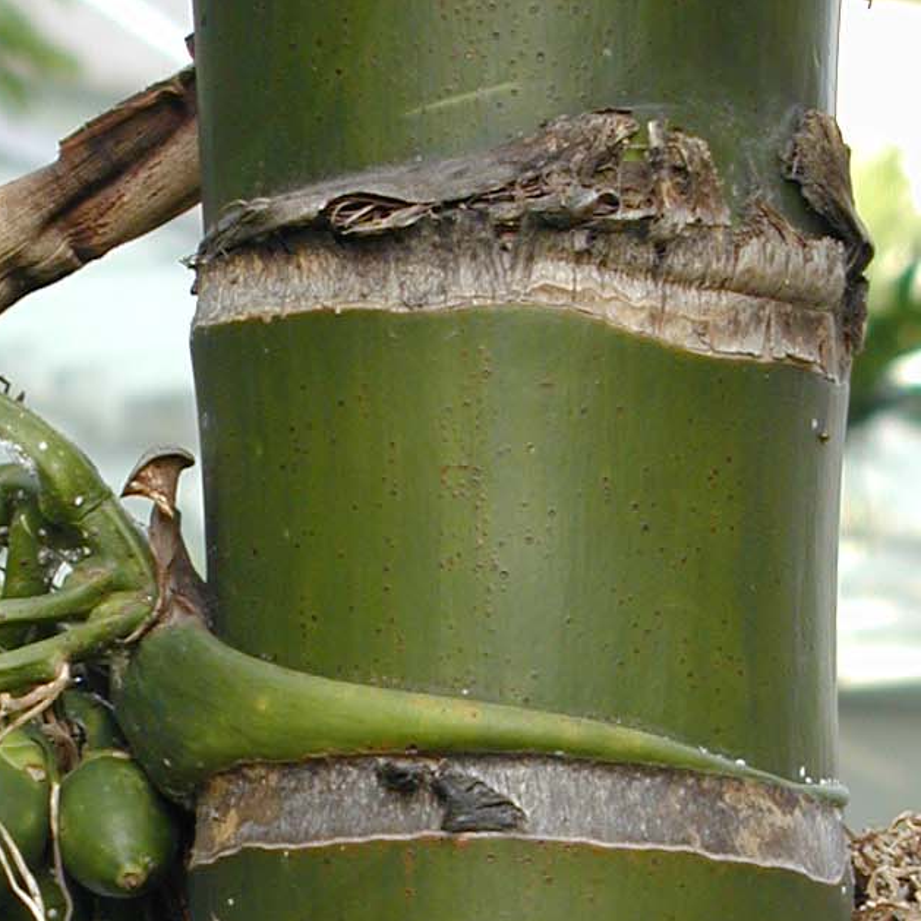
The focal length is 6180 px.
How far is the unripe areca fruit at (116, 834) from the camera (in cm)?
144.4
